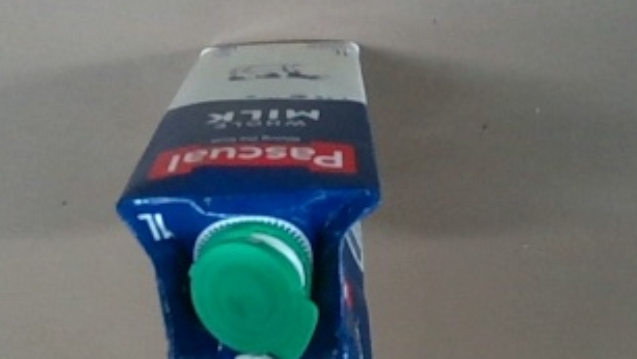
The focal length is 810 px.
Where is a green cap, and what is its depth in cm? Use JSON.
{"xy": [250, 277], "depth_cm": 19.8}
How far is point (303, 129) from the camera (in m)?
0.24
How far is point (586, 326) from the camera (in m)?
0.44
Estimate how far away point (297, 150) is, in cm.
22.6
